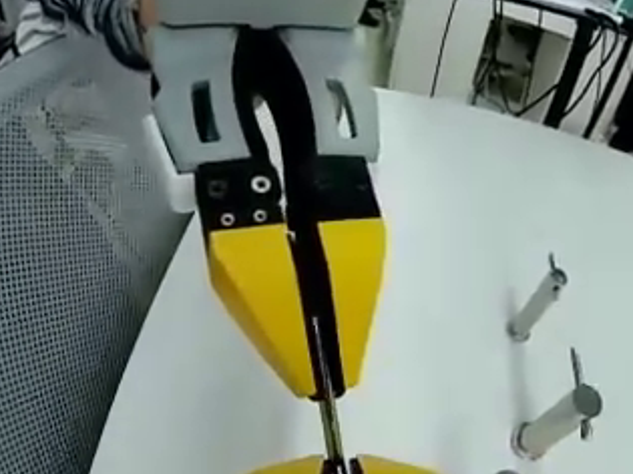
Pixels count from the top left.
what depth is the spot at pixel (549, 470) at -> 19.9 centimeters
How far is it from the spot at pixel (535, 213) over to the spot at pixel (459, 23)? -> 173.6 centimeters
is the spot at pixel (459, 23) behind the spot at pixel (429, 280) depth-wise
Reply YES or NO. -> YES
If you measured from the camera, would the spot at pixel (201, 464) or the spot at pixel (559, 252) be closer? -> The spot at pixel (201, 464)
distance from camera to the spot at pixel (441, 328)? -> 27.1 centimeters
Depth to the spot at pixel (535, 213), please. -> 36.9 centimeters
